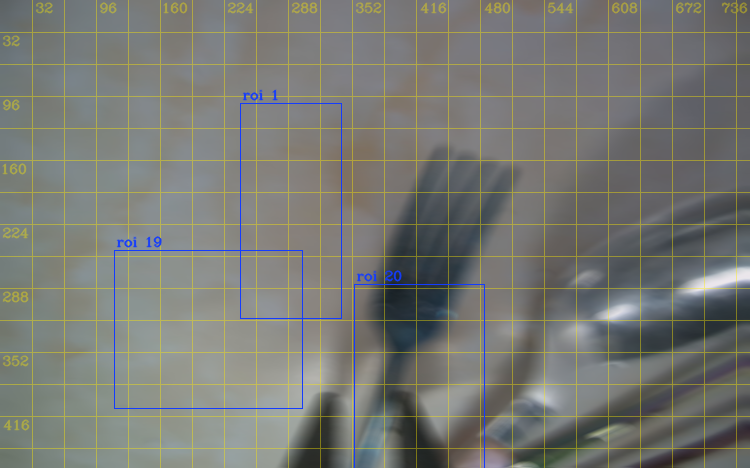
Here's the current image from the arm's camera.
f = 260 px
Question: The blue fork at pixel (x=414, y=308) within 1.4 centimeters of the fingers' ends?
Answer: No.

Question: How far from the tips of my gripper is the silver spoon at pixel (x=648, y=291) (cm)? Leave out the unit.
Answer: 8.2

